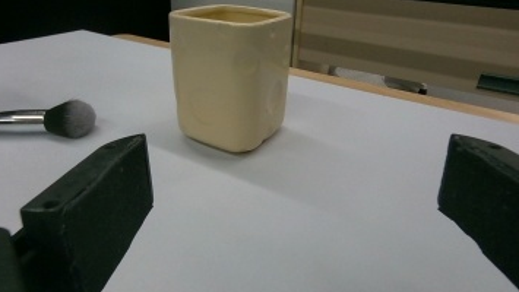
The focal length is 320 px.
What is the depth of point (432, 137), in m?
0.32
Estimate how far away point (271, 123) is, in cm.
28.1
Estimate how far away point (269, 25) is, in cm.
23.0
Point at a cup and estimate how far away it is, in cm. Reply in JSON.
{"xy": [228, 76], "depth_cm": 23.2}
